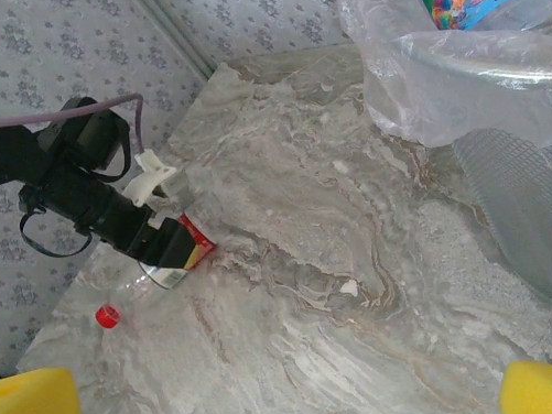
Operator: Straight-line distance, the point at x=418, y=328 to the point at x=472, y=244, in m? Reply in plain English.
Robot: The direct distance between the point at x=418, y=328 and the point at x=472, y=244 works out to 0.10 m.
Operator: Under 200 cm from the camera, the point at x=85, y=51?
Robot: yes
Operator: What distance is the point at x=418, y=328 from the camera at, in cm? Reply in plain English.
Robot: The point at x=418, y=328 lies at roughly 39 cm from the camera.
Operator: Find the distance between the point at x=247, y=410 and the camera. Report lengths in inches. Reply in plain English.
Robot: The estimated depth of the point at x=247, y=410 from the camera is 17 in.
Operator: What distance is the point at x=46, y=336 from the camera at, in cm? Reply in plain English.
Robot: From the viewpoint of this photo, the point at x=46, y=336 is 71 cm away.
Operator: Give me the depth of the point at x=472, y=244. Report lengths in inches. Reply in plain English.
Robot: In camera coordinates, the point at x=472, y=244 has a depth of 16 in.
